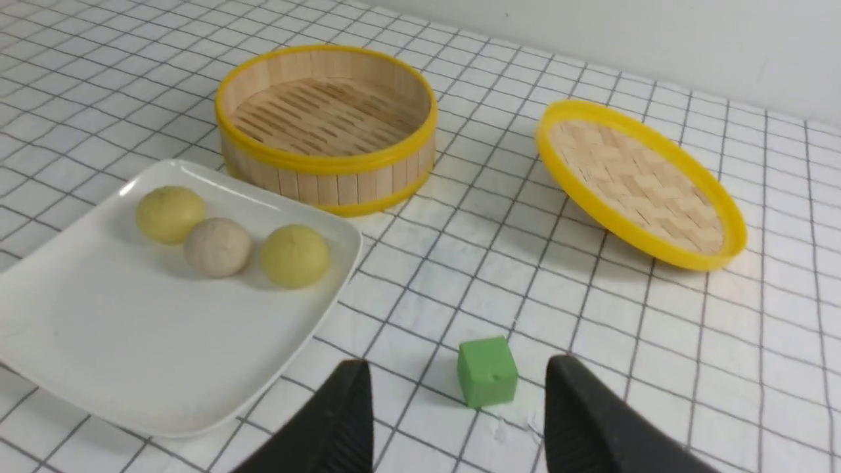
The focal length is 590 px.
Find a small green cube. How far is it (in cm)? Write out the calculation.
Location: (486, 360)
Edge pixels: (481, 340), (493, 404)
Apparent span = sqrt((493 - 481)^2 + (404 - 340)^2) = 65 px
Physical span: about 4.7 cm
Distance = focal length * physical span / apparent span = 590 * 4.7 / 65 = 42.7 cm
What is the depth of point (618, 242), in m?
0.578
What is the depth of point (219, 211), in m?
0.559
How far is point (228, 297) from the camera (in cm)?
49.0
